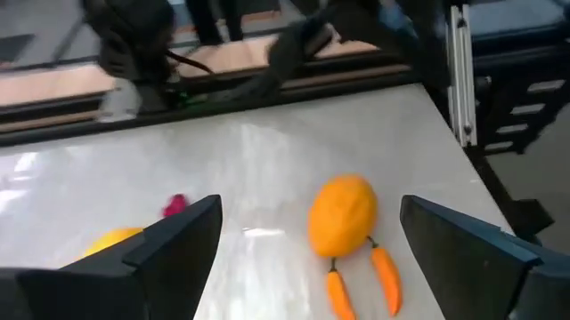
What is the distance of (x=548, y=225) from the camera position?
26.4 cm

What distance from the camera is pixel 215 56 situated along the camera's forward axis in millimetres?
464

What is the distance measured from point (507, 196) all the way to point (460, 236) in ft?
0.852

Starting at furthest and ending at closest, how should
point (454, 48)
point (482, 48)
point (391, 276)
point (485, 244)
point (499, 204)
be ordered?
point (482, 48)
point (454, 48)
point (499, 204)
point (391, 276)
point (485, 244)

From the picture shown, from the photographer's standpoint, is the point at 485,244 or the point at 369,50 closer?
the point at 485,244

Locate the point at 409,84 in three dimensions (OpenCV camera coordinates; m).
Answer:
(0.164, -0.105, 0.388)

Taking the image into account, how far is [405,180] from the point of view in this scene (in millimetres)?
301

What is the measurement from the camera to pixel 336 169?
32.0 centimetres

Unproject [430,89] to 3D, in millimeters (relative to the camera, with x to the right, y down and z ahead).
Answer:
(189, -97, 378)

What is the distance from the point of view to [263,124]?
377 mm

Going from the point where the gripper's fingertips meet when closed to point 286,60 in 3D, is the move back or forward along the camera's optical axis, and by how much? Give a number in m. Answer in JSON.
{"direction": "forward", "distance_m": 0.105}

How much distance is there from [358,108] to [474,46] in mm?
188

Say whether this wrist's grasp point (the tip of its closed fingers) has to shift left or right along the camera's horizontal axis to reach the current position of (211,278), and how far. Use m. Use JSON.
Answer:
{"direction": "left", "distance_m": 0.080}

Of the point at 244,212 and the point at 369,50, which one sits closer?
the point at 244,212

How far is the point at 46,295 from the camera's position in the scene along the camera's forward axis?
0.133 feet

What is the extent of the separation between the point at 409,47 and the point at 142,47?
0.267 metres

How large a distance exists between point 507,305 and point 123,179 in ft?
1.244

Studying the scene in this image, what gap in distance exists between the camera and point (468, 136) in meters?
0.324

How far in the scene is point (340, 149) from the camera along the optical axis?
1.101ft

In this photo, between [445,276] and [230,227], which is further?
[230,227]

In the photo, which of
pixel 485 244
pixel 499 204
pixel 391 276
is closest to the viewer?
pixel 485 244

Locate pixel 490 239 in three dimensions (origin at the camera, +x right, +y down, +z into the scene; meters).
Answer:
(0.049, 0.019, 0.069)

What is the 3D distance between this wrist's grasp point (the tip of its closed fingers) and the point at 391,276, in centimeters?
16.4

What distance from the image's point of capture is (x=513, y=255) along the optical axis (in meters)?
0.062

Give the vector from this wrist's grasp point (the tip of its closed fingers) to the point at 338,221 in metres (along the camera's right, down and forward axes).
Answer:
(0.032, 0.029, 0.124)

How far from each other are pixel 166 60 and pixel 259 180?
0.197m

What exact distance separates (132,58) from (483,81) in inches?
17.37
